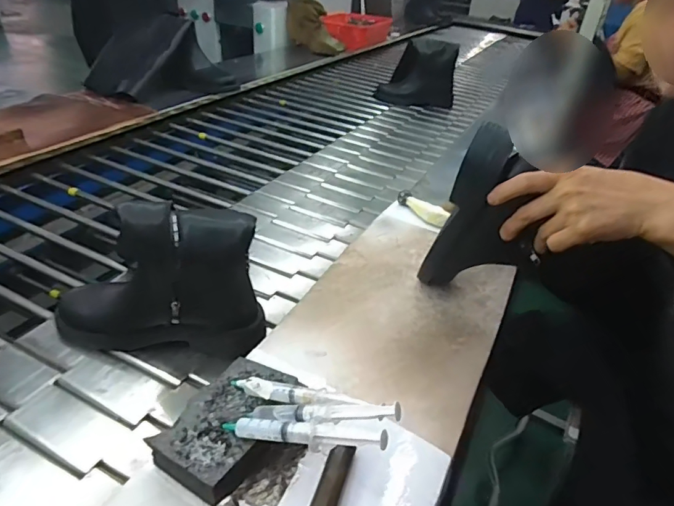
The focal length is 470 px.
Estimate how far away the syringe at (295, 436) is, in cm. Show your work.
Edge pixels: (223, 428), (388, 433)
True span ≈ 13.9 cm
Span in pixels = √((388 - 223)² + (433 - 428)²) = 165 px
Distance from the camera = focal length · true span / span in pixels = 470 · 13.9 / 165 = 39.6 cm
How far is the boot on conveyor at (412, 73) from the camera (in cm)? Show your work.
Edge pixels: (373, 93), (452, 93)
True span ≈ 27.7 cm
Span in pixels = 452 - 373 = 79 px
Distance from the camera = focal length · true span / span in pixels = 470 · 27.7 / 79 = 164.8 cm
